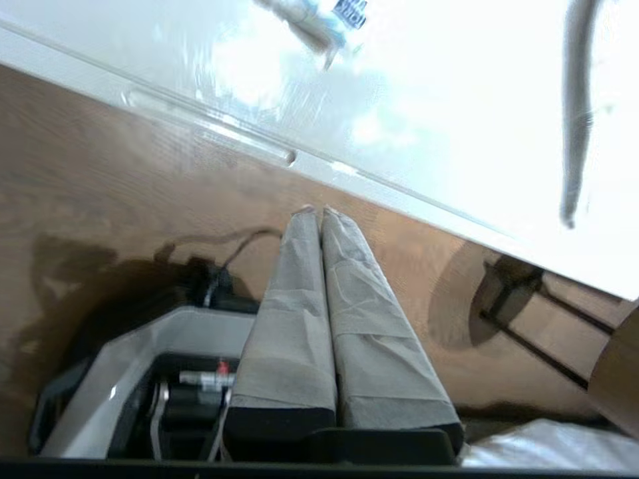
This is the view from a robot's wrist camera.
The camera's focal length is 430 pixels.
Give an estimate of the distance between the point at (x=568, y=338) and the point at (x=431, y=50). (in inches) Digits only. 74.1
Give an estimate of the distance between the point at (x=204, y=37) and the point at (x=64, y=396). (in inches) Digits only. 28.5
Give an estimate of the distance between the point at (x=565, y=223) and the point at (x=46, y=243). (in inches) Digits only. 34.2
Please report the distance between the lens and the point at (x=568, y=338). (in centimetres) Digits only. 188.1
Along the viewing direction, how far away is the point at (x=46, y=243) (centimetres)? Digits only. 80.9
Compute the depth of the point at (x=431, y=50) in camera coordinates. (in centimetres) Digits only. 35.3
